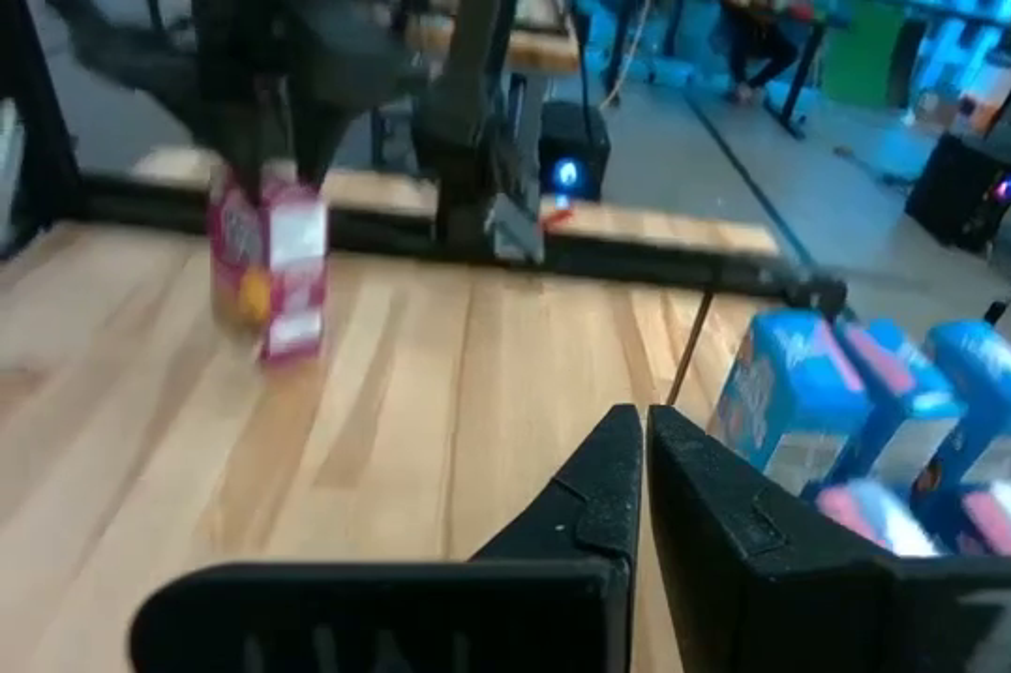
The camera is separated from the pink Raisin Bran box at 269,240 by 0.377 meters.
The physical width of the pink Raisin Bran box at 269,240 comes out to 0.077 meters.
